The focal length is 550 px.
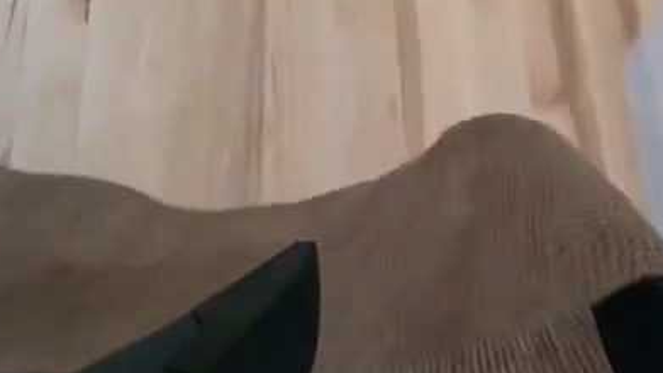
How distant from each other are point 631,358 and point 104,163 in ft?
1.20

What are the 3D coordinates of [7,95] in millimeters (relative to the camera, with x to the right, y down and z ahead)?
(-222, -63, 410)

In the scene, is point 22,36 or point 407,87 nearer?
point 407,87

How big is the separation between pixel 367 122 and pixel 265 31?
102 millimetres

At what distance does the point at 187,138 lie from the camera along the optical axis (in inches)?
15.17

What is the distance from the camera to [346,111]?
37.6cm

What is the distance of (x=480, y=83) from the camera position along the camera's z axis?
0.37 meters

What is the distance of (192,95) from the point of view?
393 millimetres

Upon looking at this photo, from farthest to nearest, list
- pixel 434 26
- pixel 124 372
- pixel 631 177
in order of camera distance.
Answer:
1. pixel 434 26
2. pixel 631 177
3. pixel 124 372

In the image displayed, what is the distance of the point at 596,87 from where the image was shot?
356mm

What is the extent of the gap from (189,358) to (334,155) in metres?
0.31

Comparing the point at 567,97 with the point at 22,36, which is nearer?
the point at 567,97

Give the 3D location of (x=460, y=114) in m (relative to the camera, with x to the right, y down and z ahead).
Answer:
(0.088, -0.049, 0.364)

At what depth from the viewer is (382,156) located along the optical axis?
36.5cm

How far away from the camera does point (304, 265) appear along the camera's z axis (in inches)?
3.67

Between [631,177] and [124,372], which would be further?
[631,177]

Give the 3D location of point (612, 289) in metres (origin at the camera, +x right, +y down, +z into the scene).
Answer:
(0.049, 0.018, 0.090)

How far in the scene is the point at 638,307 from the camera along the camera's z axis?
0.267 ft

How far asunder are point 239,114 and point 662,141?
0.940ft

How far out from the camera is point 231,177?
375 mm

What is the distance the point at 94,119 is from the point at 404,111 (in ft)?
0.70

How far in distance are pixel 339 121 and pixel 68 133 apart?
0.18 metres

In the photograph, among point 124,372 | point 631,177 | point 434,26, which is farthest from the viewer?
point 434,26
